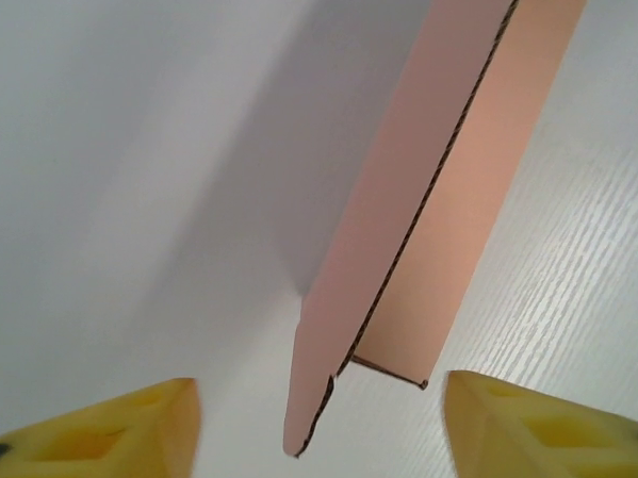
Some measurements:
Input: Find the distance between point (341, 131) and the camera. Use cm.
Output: 23.3
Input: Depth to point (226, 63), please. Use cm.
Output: 23.8
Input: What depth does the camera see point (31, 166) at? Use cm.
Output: 24.2
